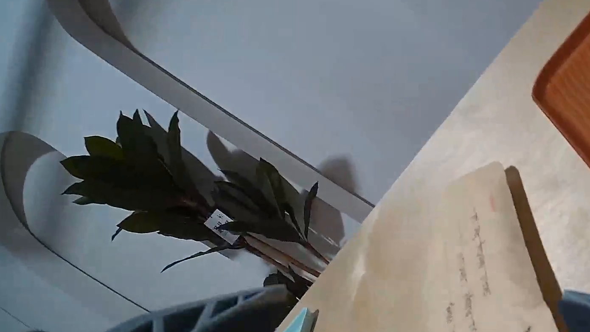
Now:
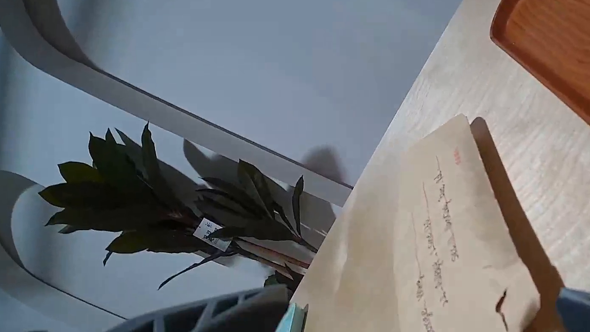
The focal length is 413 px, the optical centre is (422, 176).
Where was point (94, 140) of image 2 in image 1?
[122, 119]
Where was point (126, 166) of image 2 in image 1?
[149, 148]
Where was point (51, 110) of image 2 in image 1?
[83, 83]
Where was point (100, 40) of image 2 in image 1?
[141, 23]
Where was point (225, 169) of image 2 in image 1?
[244, 165]
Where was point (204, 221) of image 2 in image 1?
[217, 212]
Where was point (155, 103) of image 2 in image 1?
[187, 91]
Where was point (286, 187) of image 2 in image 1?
[300, 191]
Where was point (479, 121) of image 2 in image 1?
[513, 170]
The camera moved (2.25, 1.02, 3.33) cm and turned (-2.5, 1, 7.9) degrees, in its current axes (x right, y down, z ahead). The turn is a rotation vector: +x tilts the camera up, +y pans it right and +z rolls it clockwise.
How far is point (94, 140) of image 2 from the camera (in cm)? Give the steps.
Match in image 1: (122, 119)
Lens distortion: too large to triangulate
Depth ≈ 116.3 cm
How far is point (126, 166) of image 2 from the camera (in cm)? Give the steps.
Match in image 1: (149, 148)
Lens distortion: too large to triangulate
Depth ≈ 128.2 cm
